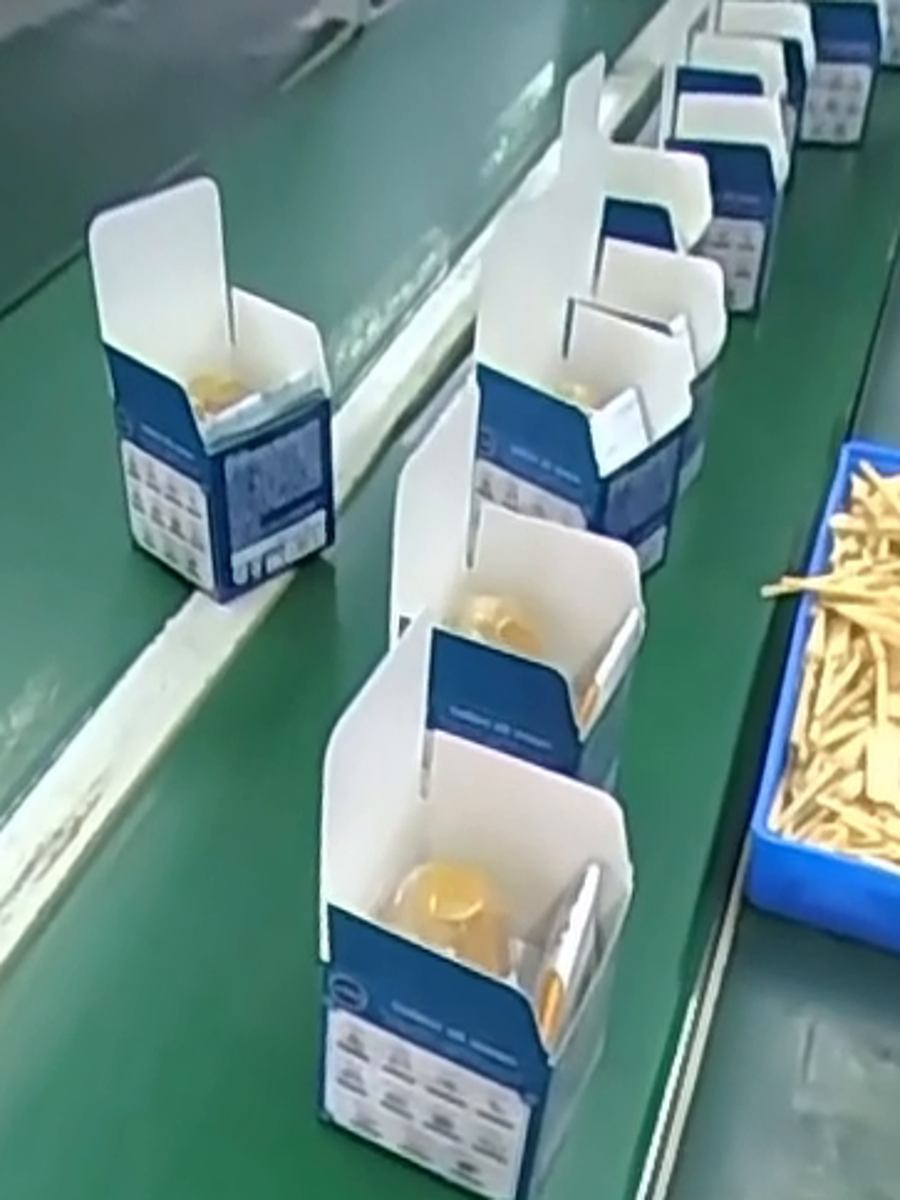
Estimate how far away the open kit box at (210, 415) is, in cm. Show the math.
Edges: (183, 180), (248, 591)
Physical size ≈ 20.9 cm
Size in the image = √((248 − 183)² + (591 − 180)²) = 416 px
Focal length ≈ 1490 px
Distance from the camera = focal length × physical size / size in the image = 1490 × 20.9 / 416 = 74.9 cm
